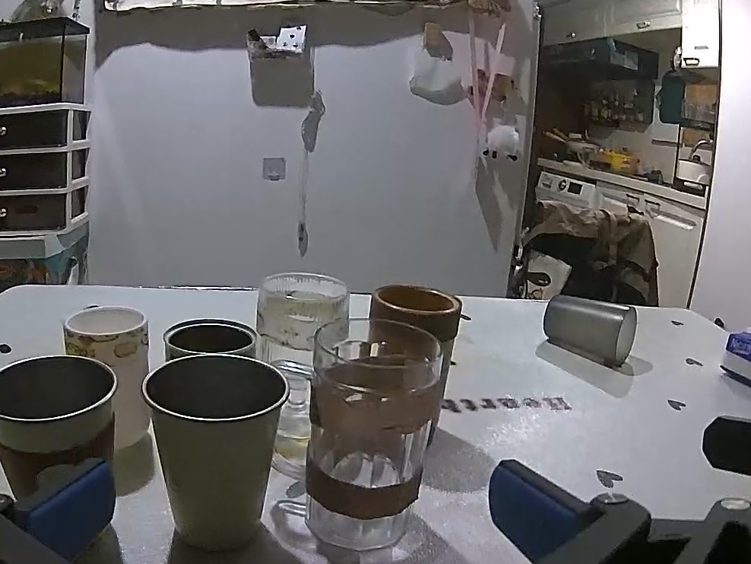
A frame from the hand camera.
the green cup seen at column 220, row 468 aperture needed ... 6.5 centimeters
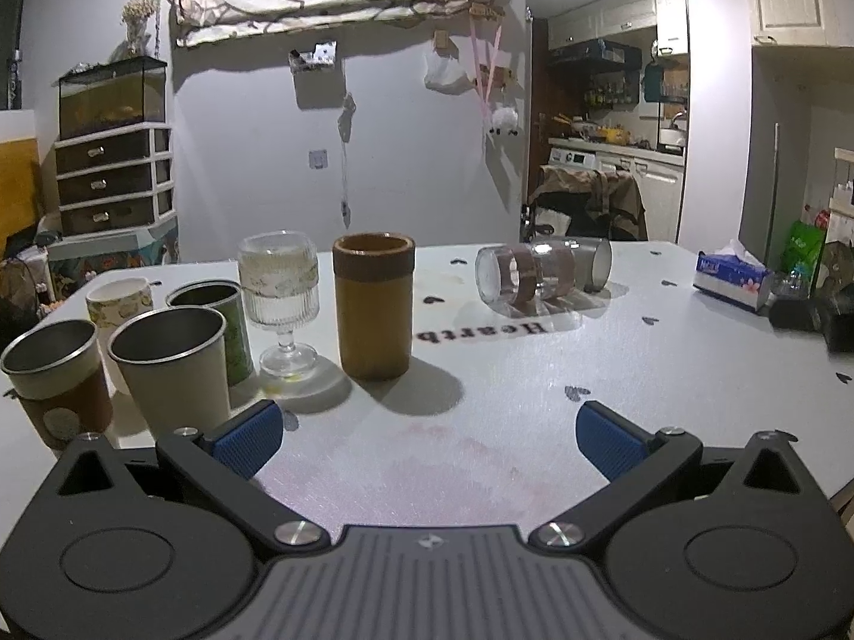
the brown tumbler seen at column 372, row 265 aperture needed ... 6.6 centimeters
